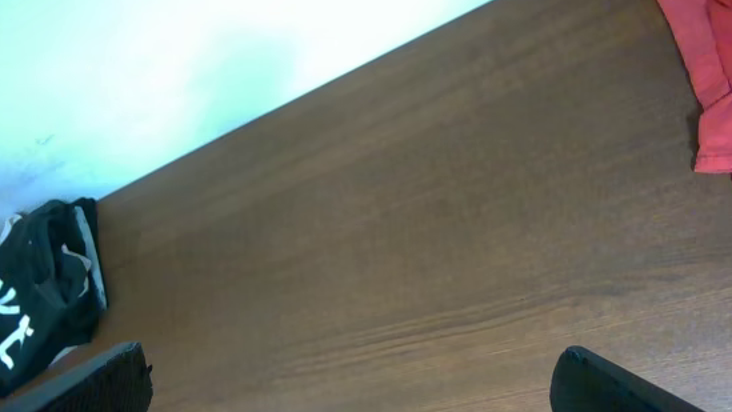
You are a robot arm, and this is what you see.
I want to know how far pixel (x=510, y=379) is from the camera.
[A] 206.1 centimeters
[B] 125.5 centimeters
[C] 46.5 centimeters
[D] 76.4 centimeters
C
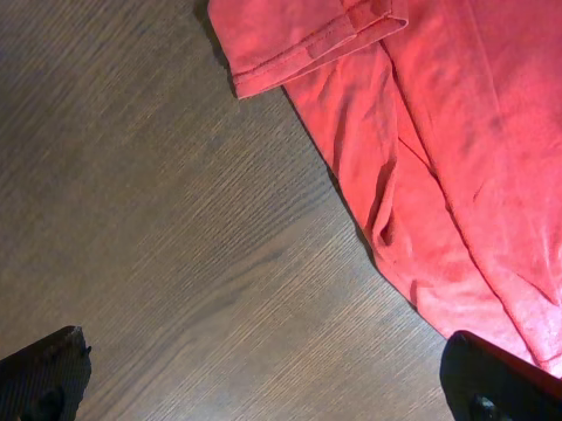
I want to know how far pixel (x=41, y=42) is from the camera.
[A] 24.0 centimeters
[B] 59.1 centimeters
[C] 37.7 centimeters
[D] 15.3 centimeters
A
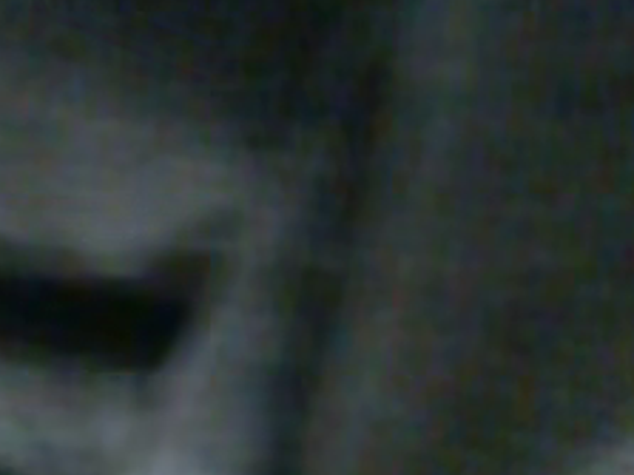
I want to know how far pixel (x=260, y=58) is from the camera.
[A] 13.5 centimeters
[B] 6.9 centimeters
B
